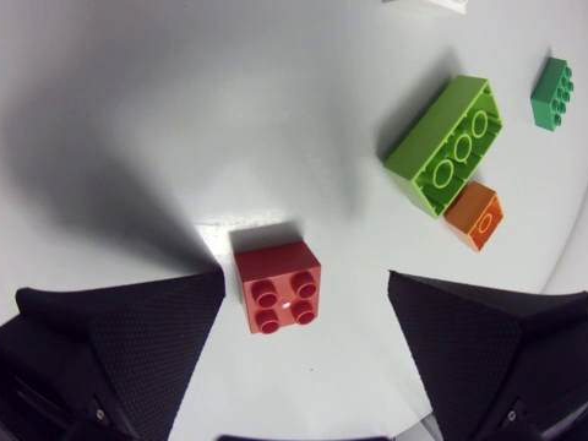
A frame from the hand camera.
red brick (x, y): 278,286
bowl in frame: nope
